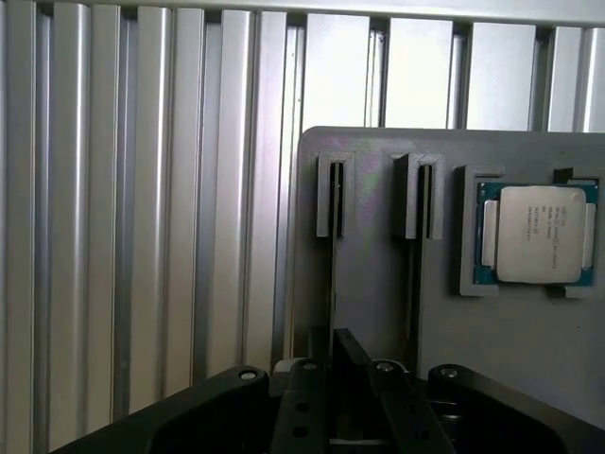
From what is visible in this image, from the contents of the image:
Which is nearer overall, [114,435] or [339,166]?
[114,435]

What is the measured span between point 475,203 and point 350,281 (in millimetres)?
66

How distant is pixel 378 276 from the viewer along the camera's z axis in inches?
6.87

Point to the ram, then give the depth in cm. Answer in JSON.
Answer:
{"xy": [333, 274], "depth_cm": 16.9}

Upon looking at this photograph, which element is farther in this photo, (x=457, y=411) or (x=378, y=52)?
(x=378, y=52)

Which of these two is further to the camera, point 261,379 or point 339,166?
point 339,166

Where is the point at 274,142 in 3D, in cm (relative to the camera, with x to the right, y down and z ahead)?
(-1.3, -4.3, 18.1)

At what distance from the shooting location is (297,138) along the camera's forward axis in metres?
0.18

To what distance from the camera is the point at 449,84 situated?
180mm

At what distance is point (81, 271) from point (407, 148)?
170mm

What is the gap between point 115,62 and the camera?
0.586 ft

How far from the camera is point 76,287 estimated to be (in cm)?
18.4

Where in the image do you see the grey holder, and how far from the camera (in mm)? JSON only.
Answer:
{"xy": [529, 351], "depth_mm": 176}

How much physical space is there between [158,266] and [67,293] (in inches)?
1.88

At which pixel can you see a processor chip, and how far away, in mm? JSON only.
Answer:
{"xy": [538, 234], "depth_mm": 160}

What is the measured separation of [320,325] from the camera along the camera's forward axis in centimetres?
17.3

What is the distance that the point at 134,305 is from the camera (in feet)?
0.60

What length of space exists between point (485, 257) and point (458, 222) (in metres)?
0.02

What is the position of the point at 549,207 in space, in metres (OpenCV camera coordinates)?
(0.107, -0.010, 0.159)

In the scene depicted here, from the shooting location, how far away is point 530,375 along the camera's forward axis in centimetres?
17.6
